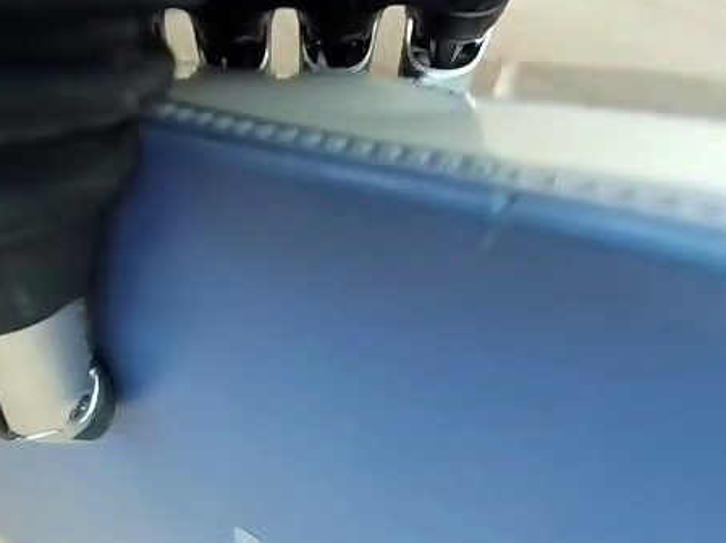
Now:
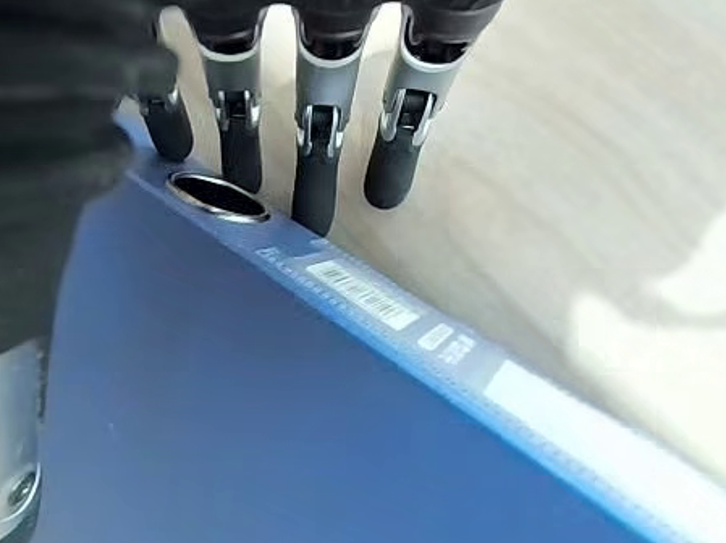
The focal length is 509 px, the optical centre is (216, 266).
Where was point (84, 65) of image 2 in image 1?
on the gripper
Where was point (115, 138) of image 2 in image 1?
on the gripper
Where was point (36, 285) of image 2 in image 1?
on the gripper
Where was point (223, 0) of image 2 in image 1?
on the gripper
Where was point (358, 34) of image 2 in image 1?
on the gripper
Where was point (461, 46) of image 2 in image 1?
on the gripper
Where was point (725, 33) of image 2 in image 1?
out of view
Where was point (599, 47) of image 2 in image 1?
out of view
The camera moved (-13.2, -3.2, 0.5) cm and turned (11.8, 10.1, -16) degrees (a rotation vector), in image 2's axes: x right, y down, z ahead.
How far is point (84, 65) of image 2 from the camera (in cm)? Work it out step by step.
Match in image 1: it moves with the camera, so can't triangulate
Depth ~ 5.3 cm
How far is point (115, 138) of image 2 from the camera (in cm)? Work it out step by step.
Match in image 1: it moves with the camera, so can't triangulate
Depth ~ 6.3 cm
